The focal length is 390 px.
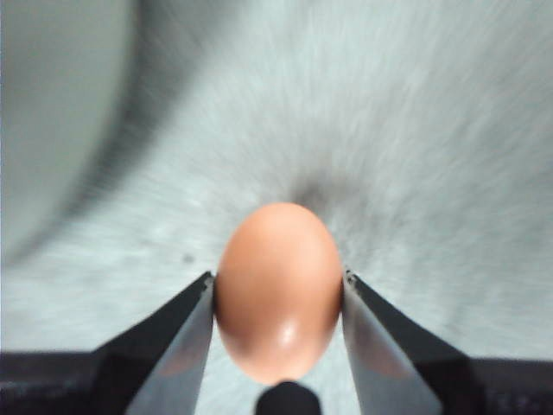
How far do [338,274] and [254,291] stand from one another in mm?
28

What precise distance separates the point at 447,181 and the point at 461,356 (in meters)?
0.103

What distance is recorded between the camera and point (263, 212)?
13.2cm

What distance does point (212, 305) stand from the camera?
0.121 m

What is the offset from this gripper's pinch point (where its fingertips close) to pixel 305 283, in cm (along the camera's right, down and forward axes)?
(0.6, -0.4, -2.1)

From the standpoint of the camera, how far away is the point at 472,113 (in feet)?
0.557

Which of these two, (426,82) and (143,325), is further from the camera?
(426,82)

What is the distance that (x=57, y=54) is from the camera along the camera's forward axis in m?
0.152

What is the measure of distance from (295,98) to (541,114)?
0.106m

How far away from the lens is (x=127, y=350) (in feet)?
0.262

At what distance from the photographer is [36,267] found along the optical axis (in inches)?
7.34

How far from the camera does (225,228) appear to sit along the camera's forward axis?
0.587 ft

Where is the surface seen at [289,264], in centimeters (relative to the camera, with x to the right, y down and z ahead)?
(0.2, 1.7, 11.3)

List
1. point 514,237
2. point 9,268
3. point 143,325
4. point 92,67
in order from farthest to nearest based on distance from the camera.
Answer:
point 9,268, point 514,237, point 92,67, point 143,325

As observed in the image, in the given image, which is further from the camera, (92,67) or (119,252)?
(119,252)

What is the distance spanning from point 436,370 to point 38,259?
0.185 m

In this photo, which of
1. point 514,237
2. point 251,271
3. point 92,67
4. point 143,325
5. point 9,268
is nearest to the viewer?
point 143,325

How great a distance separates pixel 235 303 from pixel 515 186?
13.0 centimetres

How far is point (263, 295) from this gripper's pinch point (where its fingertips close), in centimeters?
2.3

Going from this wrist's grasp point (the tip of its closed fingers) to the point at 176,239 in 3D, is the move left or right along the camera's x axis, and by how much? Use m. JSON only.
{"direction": "left", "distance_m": 0.049}

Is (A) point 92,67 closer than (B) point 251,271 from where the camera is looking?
No

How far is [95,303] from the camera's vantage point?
18.3 centimetres

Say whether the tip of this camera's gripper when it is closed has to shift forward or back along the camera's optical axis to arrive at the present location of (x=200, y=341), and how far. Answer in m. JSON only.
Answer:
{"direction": "back", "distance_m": 0.024}

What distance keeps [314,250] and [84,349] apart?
13.2 cm

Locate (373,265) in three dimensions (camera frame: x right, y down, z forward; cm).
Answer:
(4.0, 2.6, 17.2)

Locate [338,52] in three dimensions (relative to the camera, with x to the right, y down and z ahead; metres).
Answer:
(0.025, -0.069, 0.176)

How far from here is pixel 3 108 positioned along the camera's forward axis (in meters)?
0.155
